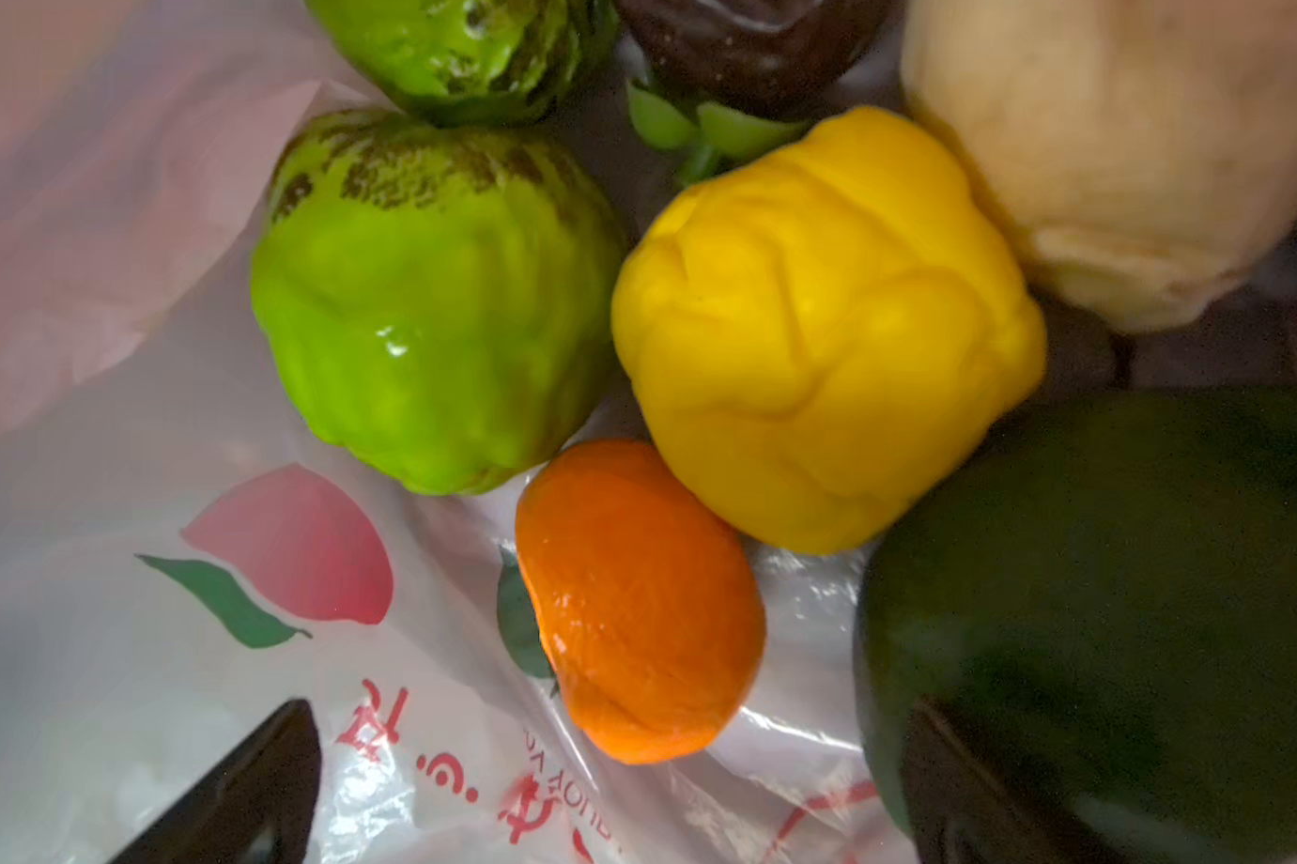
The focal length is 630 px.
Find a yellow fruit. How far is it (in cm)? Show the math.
Location: (829, 331)
Edges: (730, 174), (920, 495)
Span in pixels = √((920 − 730)² + (495 − 174)²) = 373 px
Physical span ≈ 5.5 cm
Distance from the camera = focal length × physical span / span in pixels = 630 × 5.5 / 373 = 9.3 cm
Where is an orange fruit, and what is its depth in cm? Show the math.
Location: (635, 566)
Edges: (539, 630), (746, 561)
Span in pixels = √((746 − 539)² + (630 − 561)²) = 218 px
Physical span ≈ 4.2 cm
Distance from the camera = focal length × physical span / span in pixels = 630 × 4.2 / 218 = 12.1 cm
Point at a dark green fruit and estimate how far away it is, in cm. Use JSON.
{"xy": [1167, 597], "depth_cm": 8.0}
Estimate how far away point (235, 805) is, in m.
0.075
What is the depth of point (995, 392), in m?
0.094
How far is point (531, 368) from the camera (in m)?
0.114
